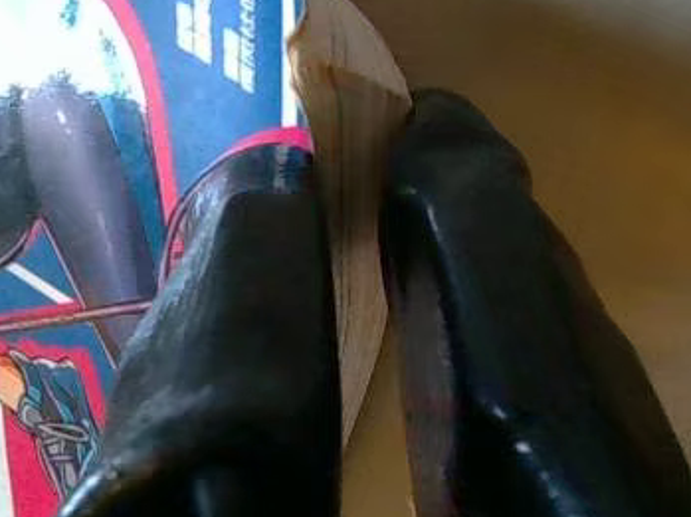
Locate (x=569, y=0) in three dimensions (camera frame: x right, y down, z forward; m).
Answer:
(0.028, -0.033, 0.099)

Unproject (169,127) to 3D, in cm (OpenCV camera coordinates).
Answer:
(-2.4, -1.8, 10.6)

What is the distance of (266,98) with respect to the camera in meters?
0.097

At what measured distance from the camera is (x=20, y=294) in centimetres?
13.8

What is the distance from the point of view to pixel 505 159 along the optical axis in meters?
0.079

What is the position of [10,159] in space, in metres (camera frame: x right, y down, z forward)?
(-0.053, -0.016, 0.124)

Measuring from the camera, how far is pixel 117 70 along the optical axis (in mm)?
108

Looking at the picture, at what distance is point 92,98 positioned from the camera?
111 mm

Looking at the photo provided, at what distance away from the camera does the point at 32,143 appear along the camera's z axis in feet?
0.395

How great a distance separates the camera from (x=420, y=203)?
0.236ft

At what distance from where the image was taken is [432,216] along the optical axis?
70mm

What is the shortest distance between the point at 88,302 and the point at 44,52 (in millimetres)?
41

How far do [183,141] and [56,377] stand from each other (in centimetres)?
6.3

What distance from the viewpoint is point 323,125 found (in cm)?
8.6
